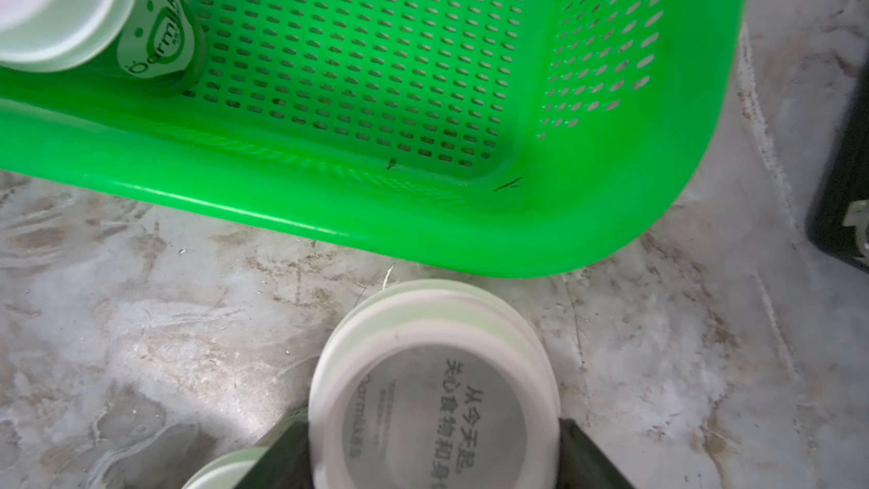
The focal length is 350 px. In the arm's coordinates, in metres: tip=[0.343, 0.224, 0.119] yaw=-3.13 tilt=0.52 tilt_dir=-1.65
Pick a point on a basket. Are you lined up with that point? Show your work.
Basket: at (454, 101)
Going straight down, the gripper lands at: (437, 438)
Gap right in the picture ~ 0.013 m
Gap up in the picture ~ 0.128 m
Picture right, in the arm's axes = (cos(yaw), sin(yaw)) = (cos(-3.13), sin(-3.13)) = (-1.000, -0.012)
Picture up, in the arm's axes = (-sin(yaw), cos(yaw)) = (0.012, -1.000)
Move = gap right * picture right + gap up * picture up = 0.013 * (-1.000, -0.012) + 0.128 * (0.012, -1.000) = (-0.011, -0.128) m
New position = tip + move = (0.343, 0.224) + (-0.011, -0.128) = (0.332, 0.096) m
Length of the move = sqrt((-0.011)**2 + (-0.128)**2) = 0.128 m
Lined up (within 0.02 m)? 0.128 >= 0.02, so no
